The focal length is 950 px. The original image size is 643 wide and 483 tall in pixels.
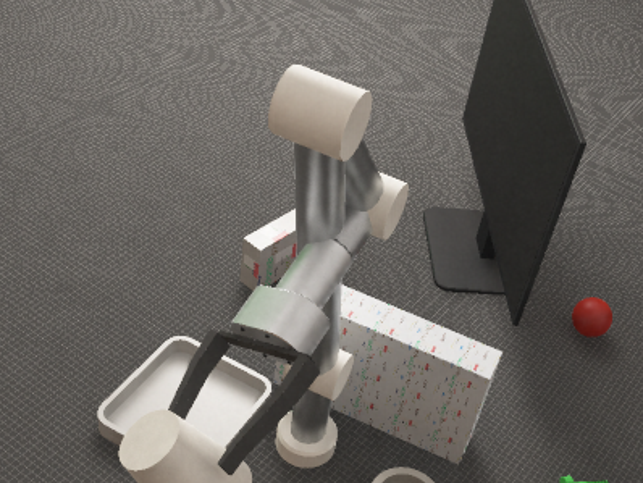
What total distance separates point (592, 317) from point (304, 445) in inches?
21.37

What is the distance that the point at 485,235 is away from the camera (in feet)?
5.40

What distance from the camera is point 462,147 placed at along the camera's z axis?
1.94 m

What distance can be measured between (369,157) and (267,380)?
55.3 cm

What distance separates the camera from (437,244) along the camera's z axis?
5.515ft

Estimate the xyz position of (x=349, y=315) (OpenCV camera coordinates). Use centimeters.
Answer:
(3.8, 10.0, 126.9)

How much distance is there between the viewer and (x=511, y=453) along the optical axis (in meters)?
1.36

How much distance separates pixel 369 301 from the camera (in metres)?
1.29

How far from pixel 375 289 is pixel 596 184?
1.952ft

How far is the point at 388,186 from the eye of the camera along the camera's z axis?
981mm

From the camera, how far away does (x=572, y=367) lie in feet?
4.94

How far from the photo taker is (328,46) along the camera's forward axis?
216.9cm

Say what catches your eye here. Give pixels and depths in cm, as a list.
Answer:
- monitor (509, 159): 150.2 cm
- cup (184, 474): 82.8 cm
- box (411, 375): 127.2 cm
- ball (592, 317): 152.1 cm

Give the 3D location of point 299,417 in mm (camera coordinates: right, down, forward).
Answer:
(-29, 235, 1264)
